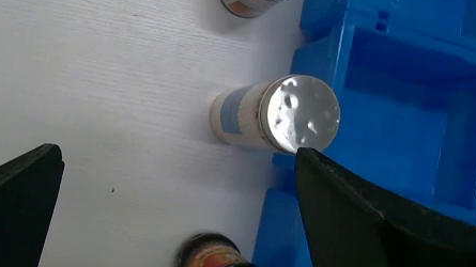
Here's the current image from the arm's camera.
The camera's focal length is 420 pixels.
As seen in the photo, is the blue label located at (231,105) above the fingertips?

Yes.

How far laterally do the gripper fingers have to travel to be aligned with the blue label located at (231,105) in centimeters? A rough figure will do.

The side offset from the fingertips to the blue label located at (231,105) works out to 4cm right.

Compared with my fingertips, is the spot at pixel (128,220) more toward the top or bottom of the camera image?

The spot at pixel (128,220) is nearer the bottom of the camera image than the fingertips.

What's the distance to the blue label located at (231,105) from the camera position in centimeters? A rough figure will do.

The camera is separated from the blue label located at (231,105) by 37cm.

